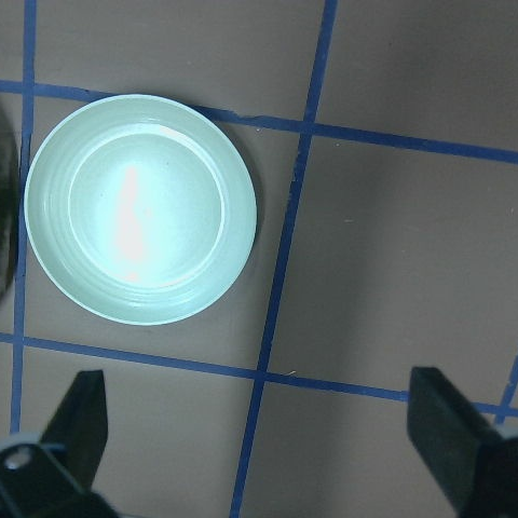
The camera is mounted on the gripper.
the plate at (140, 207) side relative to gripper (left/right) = Left
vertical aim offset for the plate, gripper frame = Up: 2cm
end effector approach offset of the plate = 29cm
